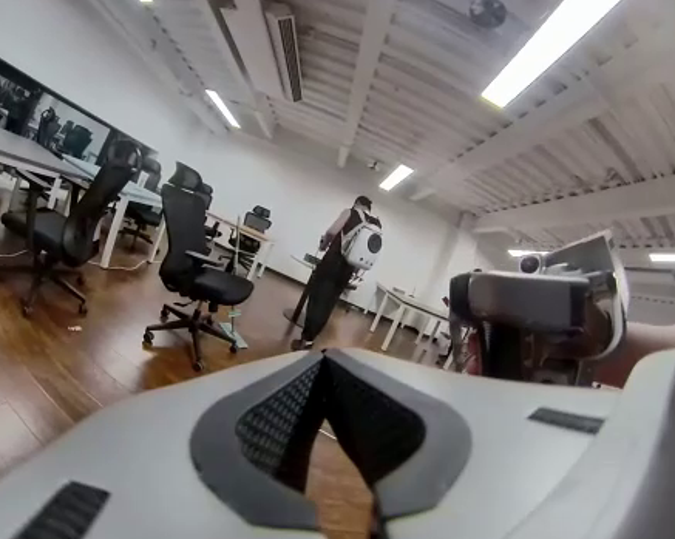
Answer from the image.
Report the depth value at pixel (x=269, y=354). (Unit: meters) 1.92 metres
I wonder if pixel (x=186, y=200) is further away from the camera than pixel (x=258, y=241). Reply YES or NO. NO
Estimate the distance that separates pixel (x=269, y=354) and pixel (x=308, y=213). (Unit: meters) 3.07 metres
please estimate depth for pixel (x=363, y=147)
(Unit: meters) 3.96 metres
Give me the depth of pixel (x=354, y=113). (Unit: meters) 2.68 metres
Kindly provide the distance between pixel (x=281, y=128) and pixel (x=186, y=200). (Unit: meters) 3.67 metres
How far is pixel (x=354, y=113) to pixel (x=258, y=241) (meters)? 2.40 metres
